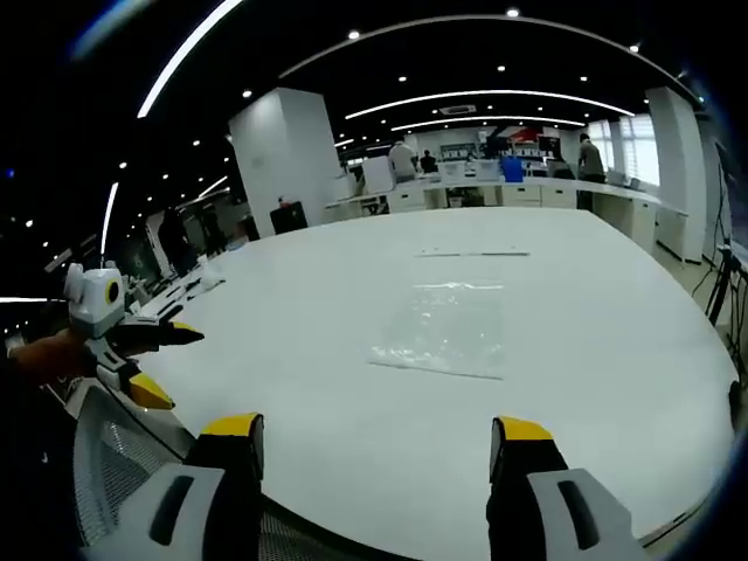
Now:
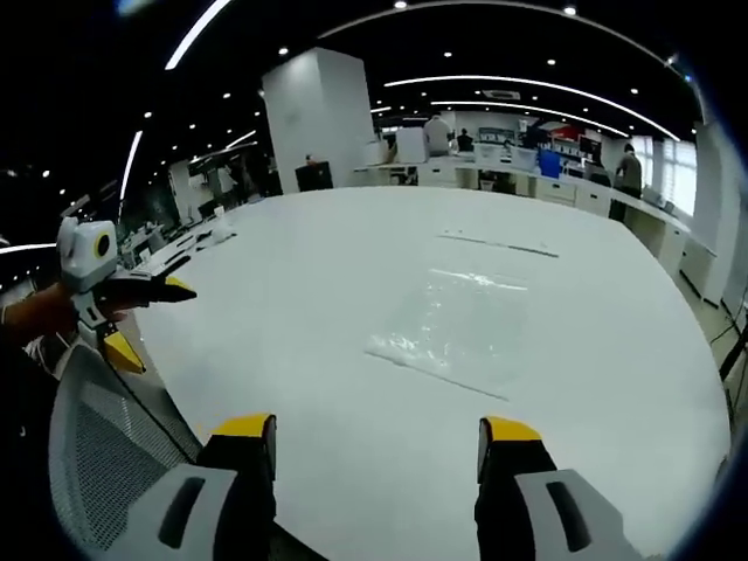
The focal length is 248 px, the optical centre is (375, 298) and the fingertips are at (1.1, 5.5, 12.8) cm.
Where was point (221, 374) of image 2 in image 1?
[238, 402]
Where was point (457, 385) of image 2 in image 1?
[455, 375]
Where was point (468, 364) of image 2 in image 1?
[462, 357]
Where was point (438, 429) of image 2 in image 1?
[446, 413]
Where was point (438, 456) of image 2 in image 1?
[450, 435]
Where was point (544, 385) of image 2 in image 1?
[533, 362]
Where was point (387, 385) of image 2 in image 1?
[393, 386]
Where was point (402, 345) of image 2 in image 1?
[401, 352]
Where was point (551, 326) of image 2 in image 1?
[531, 314]
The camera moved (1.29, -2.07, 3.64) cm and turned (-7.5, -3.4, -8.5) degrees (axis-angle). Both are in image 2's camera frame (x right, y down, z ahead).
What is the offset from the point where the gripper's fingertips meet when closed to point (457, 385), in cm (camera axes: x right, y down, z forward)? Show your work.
Match in image 1: (455, 375)
Lens distortion: small
Without the rotation = (455, 375) rotated by (7.5, 3.4, 8.5) degrees = (459, 354)
Disparity in y = 354 - 385 = -31 px
Pixels from centre = 354 - 298 = 56 px
Depth = (focal length * move down - pixels from centre * move ahead) / disparity = (248 * (-2.07) - 56 * 3.64) / (-31) = (-513.36 - 203.84) / (-31) = -717.2 / (-31) = 23.1 cm
Right of the camera: about 8.4 cm
Down from the camera: about 8.8 cm
From the fingertips = (right, down, depth) - fingertips = (8.4, 8.8, 23.1) - (1.1, 5.5, 12.8) = (7.3, 3.3, 10.3) cm
Between the fingers? no
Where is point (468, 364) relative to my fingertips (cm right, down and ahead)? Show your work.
Match in image 1: (462, 357)
Lens distortion: small
Without the rotation = (462, 357) rotated by (7.5, 3.4, 8.5) degrees = (469, 338)
Disparity in y = 338 - 364 = -26 px
Pixels from centre = 338 - 298 = 40 px
Depth = (focal length * move down - pixels from centre * move ahead) / disparity = (248 * (-2.07) - 40 * 3.64) / (-26) = (-513.36 - 145.6) / (-26) = -658.96 / (-26) = 25.3 cm
Right of the camera: about 10.2 cm
Down from the camera: about 7.2 cm
From the fingertips = (right, down, depth) - fingertips = (10.2, 7.2, 25.3) - (1.1, 5.5, 12.8) = (9.1, 1.7, 12.5) cm
Between the fingers? no
